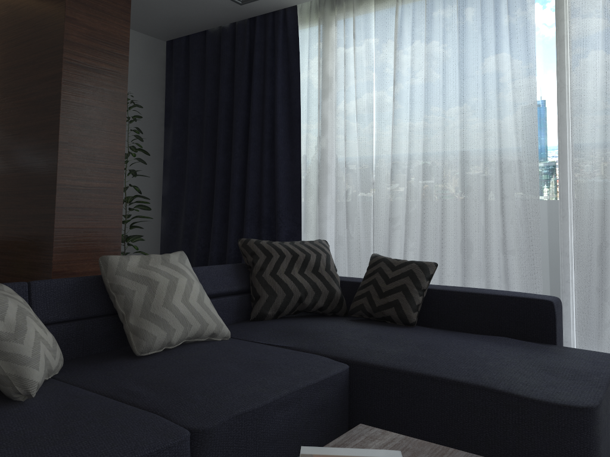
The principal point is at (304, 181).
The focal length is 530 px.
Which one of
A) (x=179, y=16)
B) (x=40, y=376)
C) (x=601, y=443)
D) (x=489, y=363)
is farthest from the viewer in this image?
(x=179, y=16)

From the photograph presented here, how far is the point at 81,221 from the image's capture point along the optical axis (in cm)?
318

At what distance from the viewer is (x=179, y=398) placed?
1590 mm

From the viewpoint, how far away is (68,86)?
3133 mm

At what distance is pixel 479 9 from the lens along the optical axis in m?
3.45

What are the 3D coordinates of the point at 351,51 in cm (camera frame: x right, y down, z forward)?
(35, -98, 396)

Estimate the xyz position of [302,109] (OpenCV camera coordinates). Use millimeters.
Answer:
(-17, -574, 4199)

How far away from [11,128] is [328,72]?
2246 mm

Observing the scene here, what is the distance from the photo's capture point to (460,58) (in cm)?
342

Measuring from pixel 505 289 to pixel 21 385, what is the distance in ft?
8.64

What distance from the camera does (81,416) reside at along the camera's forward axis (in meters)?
1.43

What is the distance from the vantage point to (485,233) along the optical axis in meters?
3.28

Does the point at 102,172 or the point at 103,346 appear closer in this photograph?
the point at 103,346

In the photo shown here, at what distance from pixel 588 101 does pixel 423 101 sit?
1034mm

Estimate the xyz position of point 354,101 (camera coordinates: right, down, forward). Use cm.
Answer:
(37, -60, 394)

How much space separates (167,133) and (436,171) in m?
2.67

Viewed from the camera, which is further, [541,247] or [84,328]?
[541,247]

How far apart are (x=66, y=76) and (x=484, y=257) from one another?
9.09 feet

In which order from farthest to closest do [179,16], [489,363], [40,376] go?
[179,16] > [489,363] > [40,376]

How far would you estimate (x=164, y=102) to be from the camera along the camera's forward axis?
5041 mm

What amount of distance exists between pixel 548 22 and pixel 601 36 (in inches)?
15.8

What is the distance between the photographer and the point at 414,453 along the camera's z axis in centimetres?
117

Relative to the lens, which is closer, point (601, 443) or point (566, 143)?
point (601, 443)
